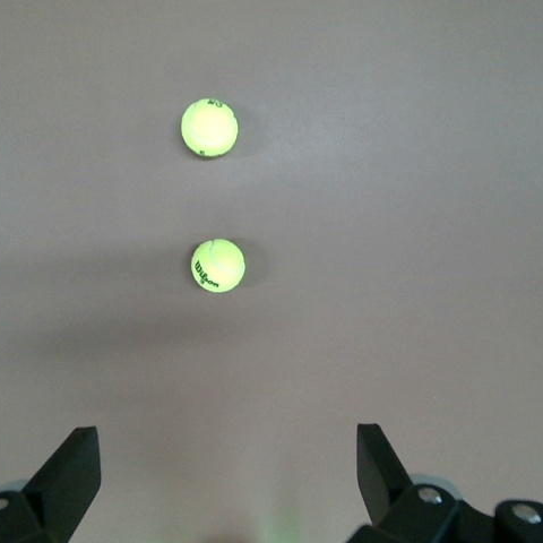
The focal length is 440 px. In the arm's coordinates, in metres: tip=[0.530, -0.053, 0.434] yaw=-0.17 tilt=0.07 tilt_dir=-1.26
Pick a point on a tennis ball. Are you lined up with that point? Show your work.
Tennis ball: at (217, 260)
Spot straight below the gripper: (234, 266)
Gap right in the picture ≈ -0.021 m
Gap up in the picture ≈ 0.009 m
Picture right, in the arm's axes = (cos(yaw), sin(yaw)) = (cos(-0.17), sin(-0.17)) = (0.986, -0.169)
Picture up, in the arm's axes = (-sin(yaw), cos(yaw)) = (0.169, 0.986)
Move = gap right × picture right + gap up × picture up = -0.021 × (0.986, -0.169) + 0.009 × (0.169, 0.986) = (-0.019, 0.012) m
Target = tip + move = (0.530, -0.053) + (-0.019, 0.012) = (0.511, -0.041) m
Length of the move = √((-0.019)² + 0.012²) = 0.022 m
Lined up (within 0.02 m)? 0.022 ≥ 0.02, so no
